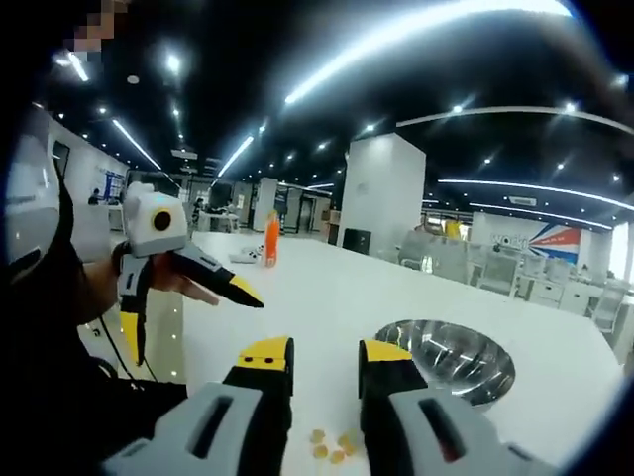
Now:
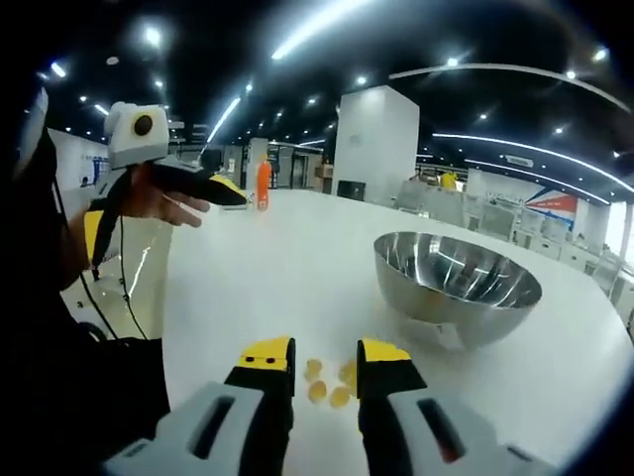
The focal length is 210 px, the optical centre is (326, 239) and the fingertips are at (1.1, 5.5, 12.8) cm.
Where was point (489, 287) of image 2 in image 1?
[472, 370]
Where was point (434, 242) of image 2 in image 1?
[427, 332]
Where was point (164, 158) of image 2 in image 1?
[184, 248]
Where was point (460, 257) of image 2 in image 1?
[449, 344]
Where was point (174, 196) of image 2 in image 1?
[194, 281]
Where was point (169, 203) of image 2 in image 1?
[189, 284]
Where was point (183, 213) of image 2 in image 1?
[201, 292]
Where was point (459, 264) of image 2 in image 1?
[447, 351]
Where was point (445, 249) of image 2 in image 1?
[436, 337]
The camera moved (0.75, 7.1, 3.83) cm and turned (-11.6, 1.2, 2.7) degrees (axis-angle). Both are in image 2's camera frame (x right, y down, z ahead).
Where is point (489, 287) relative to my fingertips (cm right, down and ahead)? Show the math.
Same point in image 1: (472, 370)
Lens distortion: too large to triangulate
Depth ≈ 18.6 cm
Right of the camera ≈ 19.2 cm
Down from the camera ≈ 5.6 cm
From the fingertips = (right, down, depth) − fingertips = (19.2, 5.6, 18.6) − (1.1, 5.5, 12.8) = (18.1, 0.1, 5.8) cm
If I closed now, would that point be between the fingertips? no
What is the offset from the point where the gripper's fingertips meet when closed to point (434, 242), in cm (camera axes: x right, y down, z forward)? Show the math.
Same point in image 1: (427, 332)
Lens distortion: too large to triangulate
Depth ≈ 27.3 cm
Right of the camera ≈ 15.6 cm
Down from the camera ≈ 0.4 cm
From the fingertips = (right, down, depth) − fingertips = (15.6, 0.4, 27.3) − (1.1, 5.5, 12.8) = (14.5, -5.1, 14.5) cm
If I closed now, would that point be between the fingertips? no
